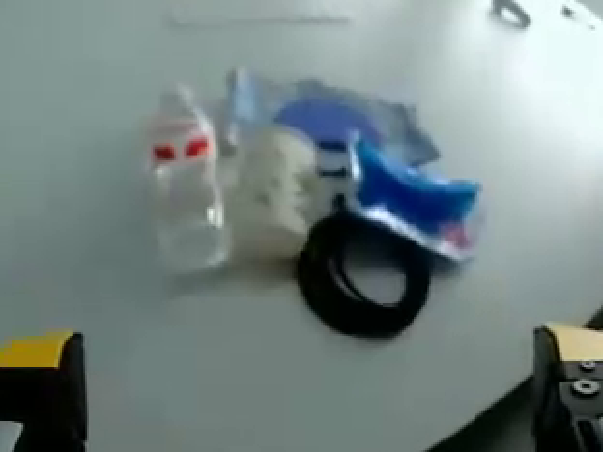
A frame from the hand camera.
what is distance of point (116, 97) to the camera
Tell me briefly. Roughly 39.4 cm.
what is distance of point (151, 226) to the camera
Tell me briefly. Roughly 31.1 cm.
what is distance of point (431, 91) to the camera
Tell me briefly. Roughly 52.4 cm.
what is distance of point (503, 369) to the camera
Tell me briefly. Roughly 29.0 cm.
what is distance of point (362, 358) to the camera
Tell me briefly. Roughly 28.1 cm.
what is distance of point (290, 95) to the camera
Tell me briefly. Roughly 42.9 cm.
